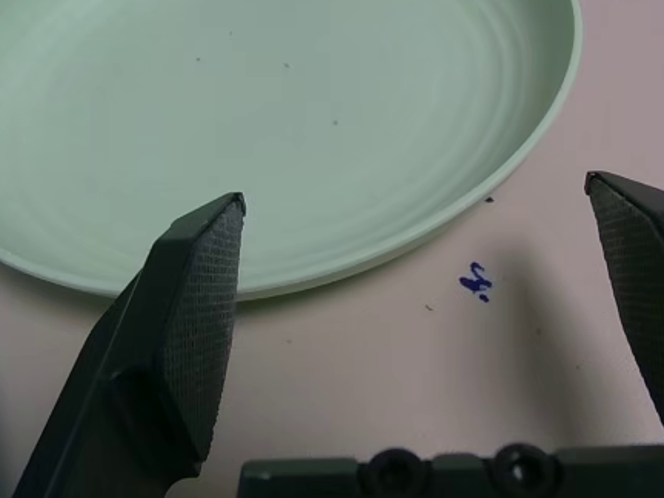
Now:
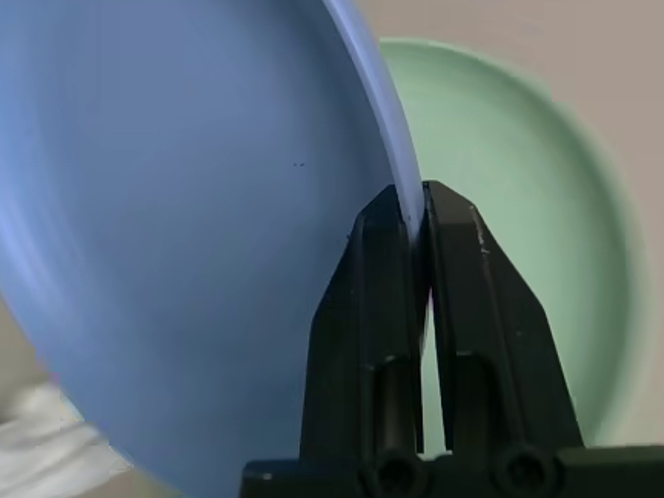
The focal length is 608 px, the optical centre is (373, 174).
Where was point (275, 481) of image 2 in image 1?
on the gripper
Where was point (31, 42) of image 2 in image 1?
out of view
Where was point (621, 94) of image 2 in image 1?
out of view
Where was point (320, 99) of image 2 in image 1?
out of view
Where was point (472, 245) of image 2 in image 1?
on the gripper
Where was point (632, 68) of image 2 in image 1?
out of view
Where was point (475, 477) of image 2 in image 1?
on the gripper
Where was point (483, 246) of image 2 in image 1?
on the gripper
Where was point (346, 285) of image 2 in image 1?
on the gripper
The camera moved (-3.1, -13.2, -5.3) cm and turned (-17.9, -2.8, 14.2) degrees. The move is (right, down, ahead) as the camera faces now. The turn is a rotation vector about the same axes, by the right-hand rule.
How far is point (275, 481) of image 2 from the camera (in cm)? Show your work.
Same point in image 1: it moves with the camera, so can't triangulate
Depth ~ 6.3 cm
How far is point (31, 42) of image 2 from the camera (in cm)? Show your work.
Same point in image 1: out of view, so can't triangulate
Depth ~ 17.4 cm
